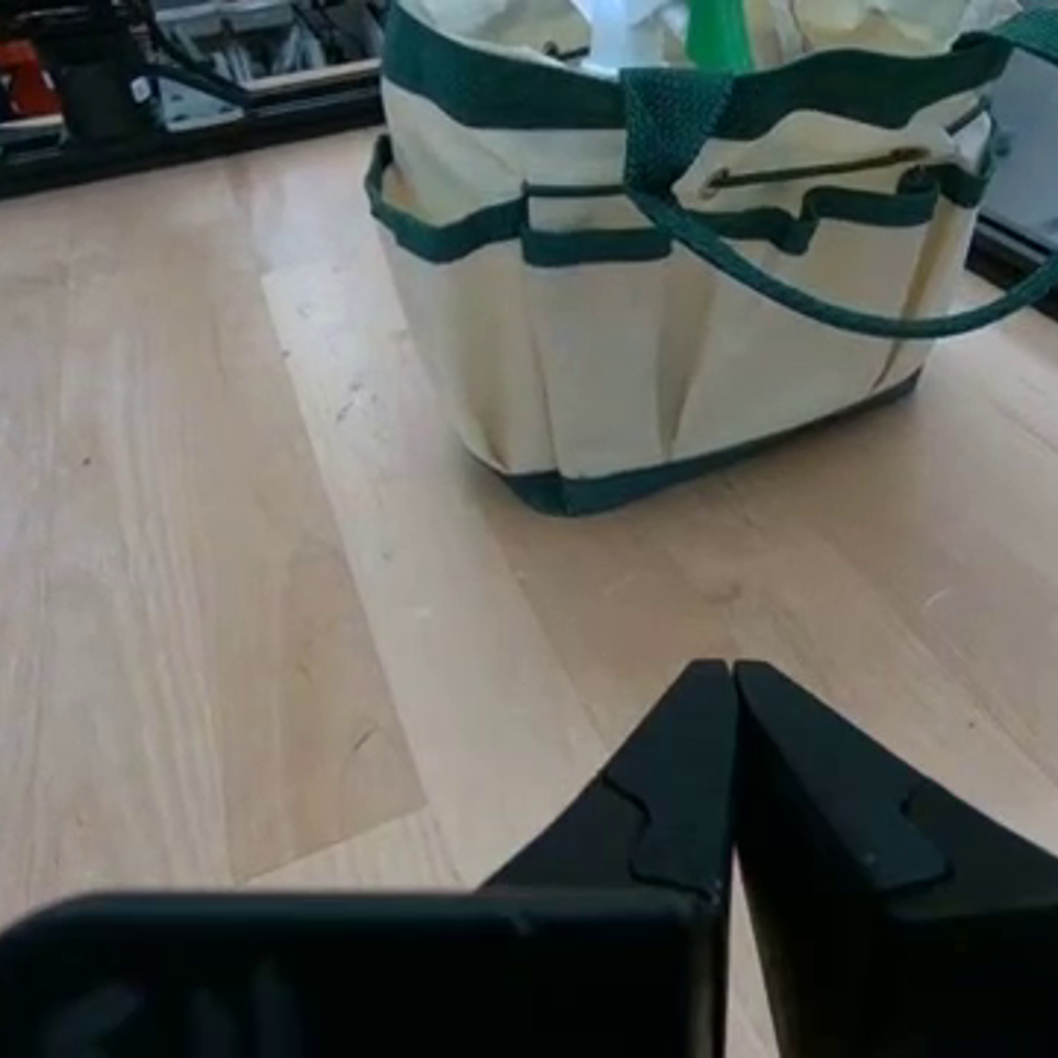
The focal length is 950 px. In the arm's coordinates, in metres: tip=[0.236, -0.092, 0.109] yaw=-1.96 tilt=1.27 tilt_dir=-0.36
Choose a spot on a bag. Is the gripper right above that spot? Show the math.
Bag: pixel (680, 233)
Spot straight below the gripper: below the image
Error right in the image ≈ 0.000 m
Error up in the image ≈ 0.139 m
Image right, in the arm's axes = (cos(yaw), sin(yaw)) = (cos(-1.96), sin(-1.96)) = (-0.379, -0.925)
Image up, in the arm's axes = (-sin(yaw), cos(yaw)) = (0.925, -0.379)
Move = error right × image right + error up × image up = 0.000 × (-0.379, -0.925) + 0.139 × (0.925, -0.379) = (0.129, -0.053) m
New position = tip + move = (0.236, -0.092) + (0.129, -0.053) = (0.365, -0.145) m
Length of the move = √(0.129² + (-0.053)²) = 0.139 m
Lined up (within 0.02 m)? 0.139 ≥ 0.02, so no
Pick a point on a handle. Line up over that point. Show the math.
Handle: pixel (674, 98)
Spot straight below the gripper: below the image
Error right in the image ≈ 0.001 m
Error up in the image ≈ 0.152 m
Image right, in the arm's axes = (cos(yaw), sin(yaw)) = (cos(-1.96), sin(-1.96)) = (-0.379, -0.925)
Image up, in the arm's axes = (-sin(yaw), cos(yaw)) = (0.925, -0.379)
Move = error right × image right + error up × image up = 0.001 × (-0.379, -0.925) + 0.152 × (0.925, -0.379) = (0.140, -0.059) m
New position = tip + move = (0.236, -0.092) + (0.140, -0.059) = (0.376, -0.151) m
Length of the move = √(0.140² + (-0.059)²) = 0.152 m
Already lined up (within 0.02 m)? 0.152 ≥ 0.02, so no
